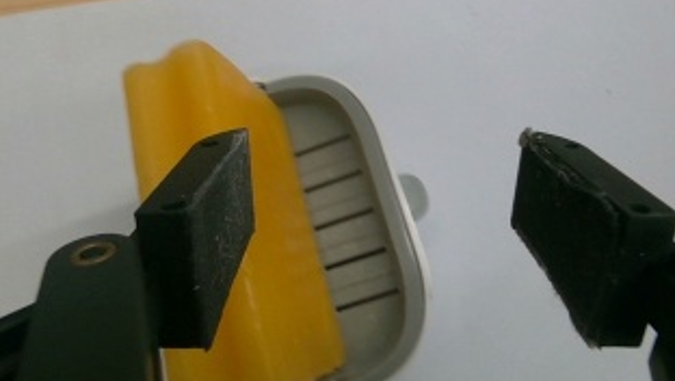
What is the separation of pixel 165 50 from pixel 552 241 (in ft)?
0.702

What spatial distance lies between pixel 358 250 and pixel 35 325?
13.7 centimetres

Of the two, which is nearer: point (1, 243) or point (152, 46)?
point (1, 243)

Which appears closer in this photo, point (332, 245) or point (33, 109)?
point (332, 245)

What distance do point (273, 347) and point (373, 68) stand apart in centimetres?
17.6

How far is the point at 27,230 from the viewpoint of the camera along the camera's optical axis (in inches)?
7.92

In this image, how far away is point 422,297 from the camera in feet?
0.583

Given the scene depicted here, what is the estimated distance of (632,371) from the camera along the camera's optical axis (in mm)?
240

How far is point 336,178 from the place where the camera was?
0.652 ft

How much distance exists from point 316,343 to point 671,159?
26.7cm

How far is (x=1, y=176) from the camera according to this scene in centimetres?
20.5

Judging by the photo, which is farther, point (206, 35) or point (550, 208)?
point (206, 35)

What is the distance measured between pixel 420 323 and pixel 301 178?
0.075 metres

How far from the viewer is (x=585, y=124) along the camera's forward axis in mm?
286

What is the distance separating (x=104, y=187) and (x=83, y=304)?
0.165 meters

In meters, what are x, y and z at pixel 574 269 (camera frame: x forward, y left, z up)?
(0.085, -0.044, -0.015)

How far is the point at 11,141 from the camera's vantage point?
0.211 meters

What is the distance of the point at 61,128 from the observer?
0.217 meters

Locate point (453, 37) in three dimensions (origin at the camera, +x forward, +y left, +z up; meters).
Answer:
(0.285, -0.072, 0.095)

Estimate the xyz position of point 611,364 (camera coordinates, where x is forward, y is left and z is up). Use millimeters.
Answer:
(238, -141, -90)

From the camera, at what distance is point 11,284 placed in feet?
0.637

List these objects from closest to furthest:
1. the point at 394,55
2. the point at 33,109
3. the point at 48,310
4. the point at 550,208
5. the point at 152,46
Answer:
the point at 48,310 → the point at 550,208 → the point at 33,109 → the point at 152,46 → the point at 394,55

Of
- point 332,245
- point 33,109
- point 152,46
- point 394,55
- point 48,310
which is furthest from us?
point 394,55
